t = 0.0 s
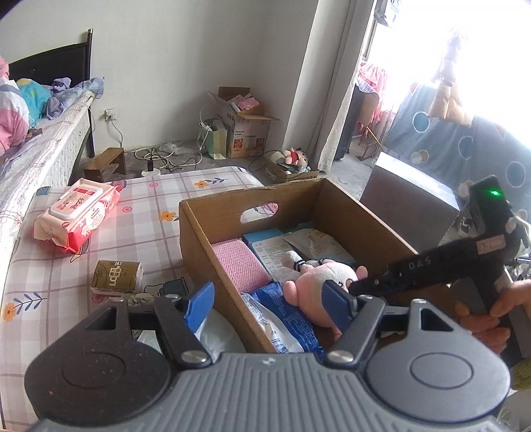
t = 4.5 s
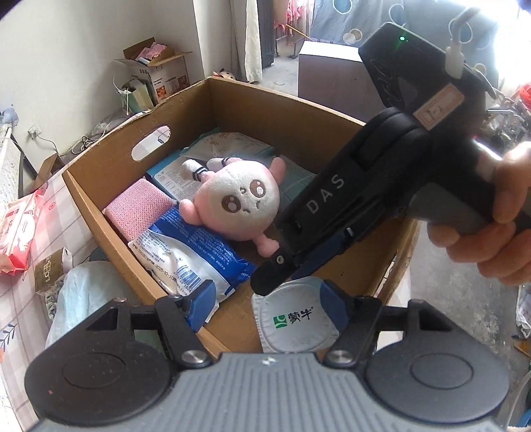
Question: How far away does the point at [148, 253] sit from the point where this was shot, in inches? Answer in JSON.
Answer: {"answer_in": 9.5}

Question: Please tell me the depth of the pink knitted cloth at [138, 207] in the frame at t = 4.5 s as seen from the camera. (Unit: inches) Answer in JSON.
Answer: {"answer_in": 11.6}

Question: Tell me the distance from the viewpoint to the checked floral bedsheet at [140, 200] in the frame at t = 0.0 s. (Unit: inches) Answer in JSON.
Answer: {"answer_in": 19.5}

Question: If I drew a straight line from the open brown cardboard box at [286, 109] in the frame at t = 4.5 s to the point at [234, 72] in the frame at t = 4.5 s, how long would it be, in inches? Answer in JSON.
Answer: {"answer_in": 59.7}

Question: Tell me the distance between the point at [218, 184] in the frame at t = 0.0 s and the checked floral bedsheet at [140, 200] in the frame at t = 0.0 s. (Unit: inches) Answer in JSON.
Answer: {"answer_in": 7.7}

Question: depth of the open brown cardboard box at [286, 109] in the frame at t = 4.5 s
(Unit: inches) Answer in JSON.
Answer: {"answer_in": 12.8}

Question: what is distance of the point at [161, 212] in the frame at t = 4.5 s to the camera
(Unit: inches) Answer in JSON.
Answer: {"answer_in": 11.5}

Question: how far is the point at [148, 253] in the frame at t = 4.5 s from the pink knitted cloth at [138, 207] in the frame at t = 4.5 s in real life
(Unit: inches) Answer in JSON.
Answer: {"answer_in": 3.4}

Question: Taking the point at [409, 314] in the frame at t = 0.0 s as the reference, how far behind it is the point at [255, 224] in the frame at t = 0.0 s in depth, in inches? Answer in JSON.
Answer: {"answer_in": 14.5}

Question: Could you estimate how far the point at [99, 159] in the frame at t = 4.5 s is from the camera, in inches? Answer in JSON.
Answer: {"answer_in": 10.9}

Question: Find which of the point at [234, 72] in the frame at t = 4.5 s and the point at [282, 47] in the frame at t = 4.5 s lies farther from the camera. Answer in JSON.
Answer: {"answer": "point at [282, 47] in the frame at t = 4.5 s"}

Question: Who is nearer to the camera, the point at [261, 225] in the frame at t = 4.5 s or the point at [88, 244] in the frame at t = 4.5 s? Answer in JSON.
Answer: {"answer": "point at [261, 225] in the frame at t = 4.5 s"}

